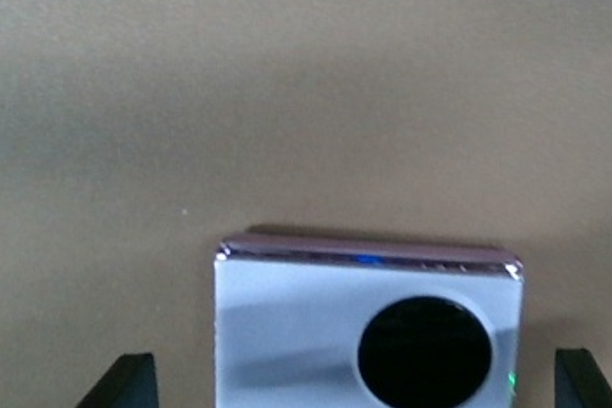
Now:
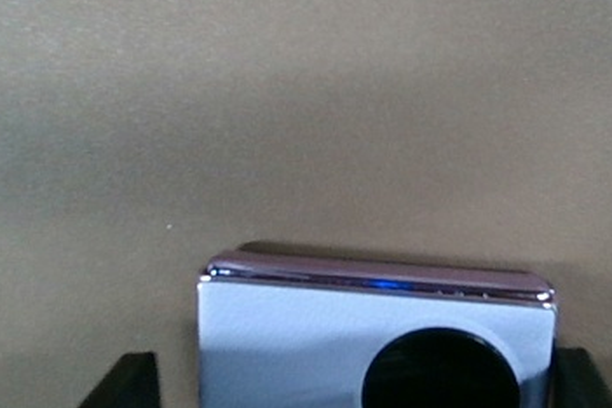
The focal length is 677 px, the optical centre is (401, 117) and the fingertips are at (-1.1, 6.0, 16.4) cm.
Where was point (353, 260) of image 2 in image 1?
[348, 239]
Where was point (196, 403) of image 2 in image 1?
[211, 367]
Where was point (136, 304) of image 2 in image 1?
[154, 279]
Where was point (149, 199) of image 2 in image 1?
[165, 186]
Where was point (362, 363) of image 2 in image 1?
[357, 327]
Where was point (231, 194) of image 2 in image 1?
[239, 181]
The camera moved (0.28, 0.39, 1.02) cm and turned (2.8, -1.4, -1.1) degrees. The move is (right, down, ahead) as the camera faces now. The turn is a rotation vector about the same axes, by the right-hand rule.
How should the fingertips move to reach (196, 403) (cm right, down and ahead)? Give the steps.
Match in image 1: (211, 367)
Lens distortion: small
With the camera's turn undone = (211, 367) rotated by (-2.8, 1.4, 1.1) degrees = (220, 400)
Shift in x = 220 - 196 = 24 px
Pixels from centre = 220 - 401 = -181 px
Depth = (focal length × move right - pixels from centre × move ahead) / shift = (677 × 0.28 - (-181) × 1.02) / 24 = (189.56 - (-184.62)) / 24 = 374.18 / 24 = 15.6 cm
Right of the camera = (x - centre x) × depth / focal length = (196 - 401) × 15.6 / 677 = -4.7 cm
Down from the camera = (y - centre y) × depth / focal length = (403 - 117) × 15.6 / 677 = 6.6 cm
Offset = (right, down, depth) - fingertips = (-4.7, 6.6, 15.6) - (-1.1, 6.0, 16.4) = (-3.6, 0.6, -0.8) cm
Would closing now pinch that exact spot? maybe
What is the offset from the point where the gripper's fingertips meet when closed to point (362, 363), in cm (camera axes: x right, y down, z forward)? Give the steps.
Match in image 1: (357, 327)
Lens distortion: small
With the camera's turn undone = (357, 327) rotated by (-2.8, 1.4, 1.1) degrees = (369, 363)
Shift in x = 369 - 362 = 7 px, too small to triangulate
Depth ≈ 13.4 cm
Right of the camera = (x - centre x) × depth / focal length = (362 - 401) × 13.4 / 677 = -0.8 cm
Down from the camera = (y - centre y) × depth / focal length = (363 - 117) × 13.4 / 677 = 4.9 cm
Offset = (right, down, depth) - fingertips = (-0.8, 4.9, 13.4) - (-1.1, 6.0, 16.4) = (0.3, -1.1, -3.0) cm
Would closing now pinch that exact spot? maybe
